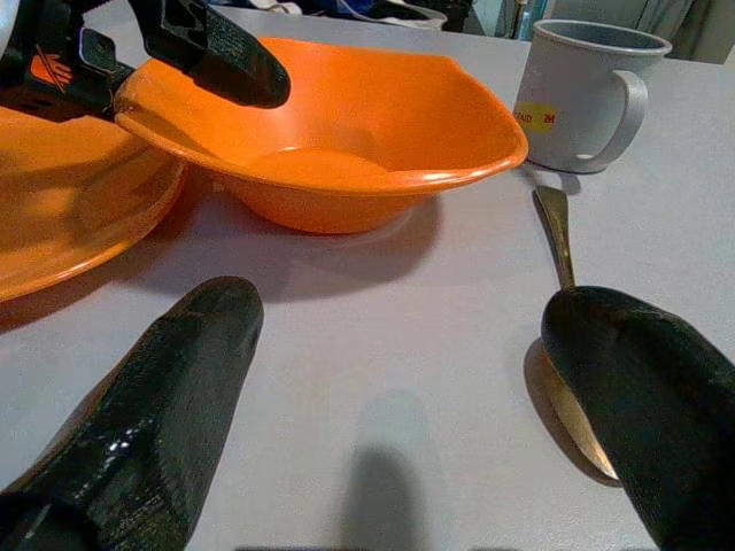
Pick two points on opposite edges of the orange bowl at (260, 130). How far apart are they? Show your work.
Real span: about 14.9 cm
Edges: (116, 115), (523, 160)
Apparent span = sqrt((523 - 116)^2 + (160 - 115)^2) = 409 px
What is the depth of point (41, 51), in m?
0.139
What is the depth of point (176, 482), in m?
0.065
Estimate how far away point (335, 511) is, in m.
0.121
